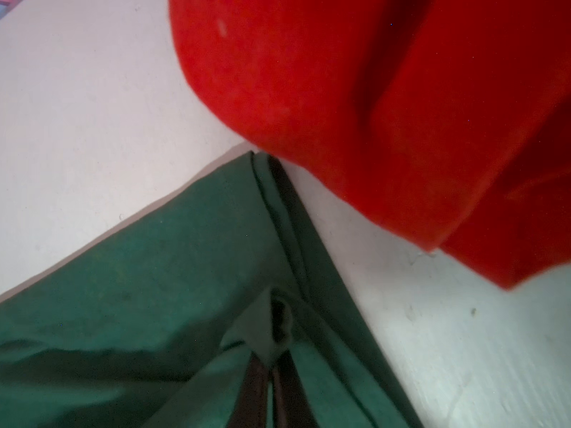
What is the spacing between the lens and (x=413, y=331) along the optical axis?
4.71 inches

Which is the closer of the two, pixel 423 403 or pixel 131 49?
pixel 423 403

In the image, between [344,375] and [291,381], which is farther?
[344,375]

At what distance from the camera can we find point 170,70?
5.68 inches

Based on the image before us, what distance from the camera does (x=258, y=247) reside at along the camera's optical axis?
0.128 meters

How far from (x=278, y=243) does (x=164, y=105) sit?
0.353 ft

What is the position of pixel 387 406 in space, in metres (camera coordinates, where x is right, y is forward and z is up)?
(0.048, 0.118, -0.086)

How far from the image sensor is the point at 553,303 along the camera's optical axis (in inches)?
4.33

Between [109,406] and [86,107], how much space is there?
0.181m

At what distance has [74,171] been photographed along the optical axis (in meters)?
0.158

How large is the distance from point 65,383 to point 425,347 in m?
0.209

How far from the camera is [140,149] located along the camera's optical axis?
14.8 cm

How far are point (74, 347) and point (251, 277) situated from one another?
0.428ft

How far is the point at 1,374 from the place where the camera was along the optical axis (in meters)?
0.150

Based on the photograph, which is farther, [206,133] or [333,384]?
[206,133]

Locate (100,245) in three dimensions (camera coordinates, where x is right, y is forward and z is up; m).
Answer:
(-0.120, 0.147, -0.019)

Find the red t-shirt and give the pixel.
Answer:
[382, 111]

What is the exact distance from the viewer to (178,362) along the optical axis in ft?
0.439
